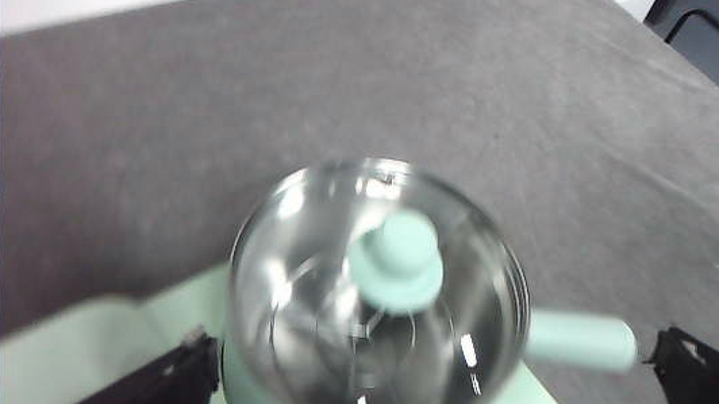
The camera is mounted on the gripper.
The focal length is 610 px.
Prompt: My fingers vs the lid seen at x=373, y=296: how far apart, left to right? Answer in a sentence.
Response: Compared with the fingertips, the lid seen at x=373, y=296 sits off to the side by 3.2 centimetres to the left.

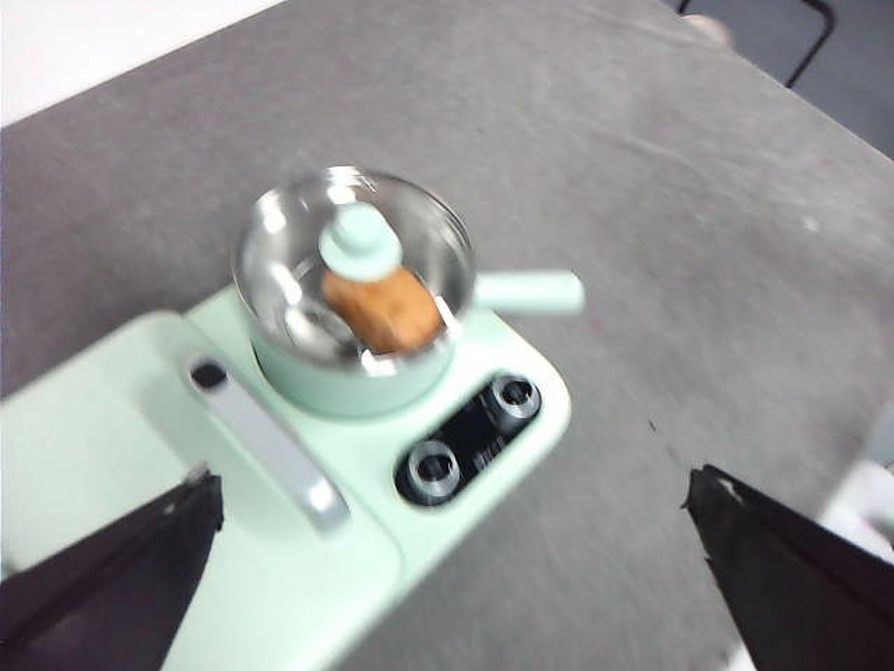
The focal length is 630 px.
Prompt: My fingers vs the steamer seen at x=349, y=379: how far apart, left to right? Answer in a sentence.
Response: Compared with the fingertips, the steamer seen at x=349, y=379 sits off to the side by 6.6 centimetres to the left.

